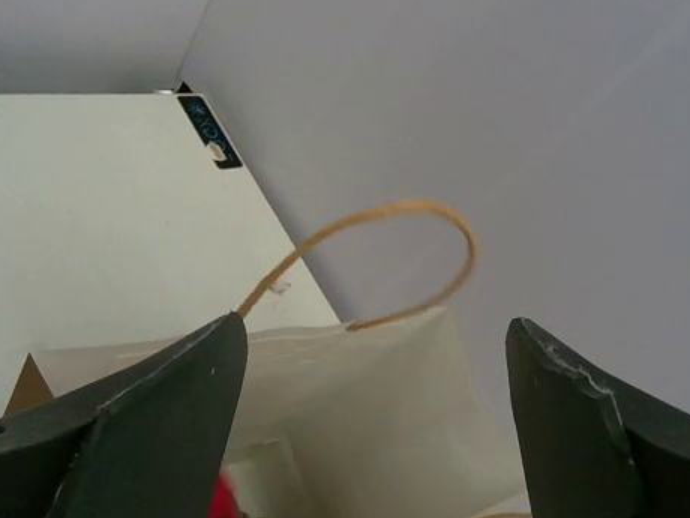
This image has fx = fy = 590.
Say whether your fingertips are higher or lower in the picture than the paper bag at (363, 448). Higher.
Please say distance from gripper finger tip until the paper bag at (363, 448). 25.8 cm.
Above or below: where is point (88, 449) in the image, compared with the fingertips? Below.
